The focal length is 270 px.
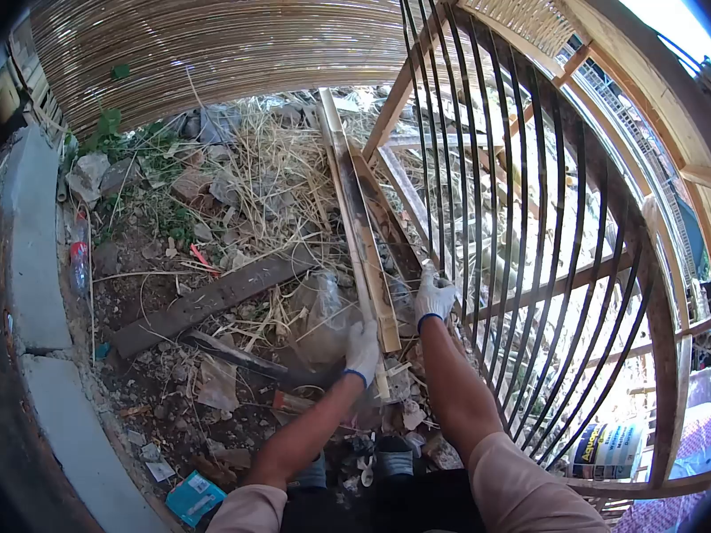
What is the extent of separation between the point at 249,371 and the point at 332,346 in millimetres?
201

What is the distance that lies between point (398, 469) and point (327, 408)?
331 mm

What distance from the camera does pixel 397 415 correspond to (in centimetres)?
60.4

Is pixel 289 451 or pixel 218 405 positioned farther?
pixel 218 405

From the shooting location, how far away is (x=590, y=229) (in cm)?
131.4

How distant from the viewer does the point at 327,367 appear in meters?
0.572

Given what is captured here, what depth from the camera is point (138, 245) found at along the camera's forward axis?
521 millimetres

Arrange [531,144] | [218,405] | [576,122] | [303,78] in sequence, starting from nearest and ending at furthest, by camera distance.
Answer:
[576,122] → [218,405] → [303,78] → [531,144]

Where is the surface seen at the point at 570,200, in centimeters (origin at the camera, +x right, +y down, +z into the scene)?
(140.8, -43.0, 134.2)

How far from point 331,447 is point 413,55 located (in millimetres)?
930

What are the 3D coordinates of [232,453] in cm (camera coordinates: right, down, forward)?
(-26.5, 40.2, 44.2)

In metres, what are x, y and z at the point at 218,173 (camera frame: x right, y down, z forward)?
(-0.364, -0.246, 0.633)

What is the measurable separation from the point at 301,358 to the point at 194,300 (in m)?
0.272

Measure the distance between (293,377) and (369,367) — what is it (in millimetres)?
183

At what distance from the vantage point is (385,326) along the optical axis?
61.0cm

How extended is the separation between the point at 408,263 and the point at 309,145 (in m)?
0.473

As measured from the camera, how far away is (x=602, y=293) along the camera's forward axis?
1.114 m

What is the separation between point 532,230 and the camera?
1087 millimetres

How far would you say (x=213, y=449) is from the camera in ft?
1.388

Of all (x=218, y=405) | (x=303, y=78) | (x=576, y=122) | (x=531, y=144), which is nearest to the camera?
(x=576, y=122)

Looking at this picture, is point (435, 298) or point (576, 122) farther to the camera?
point (435, 298)

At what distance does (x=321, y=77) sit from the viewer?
2.848 ft
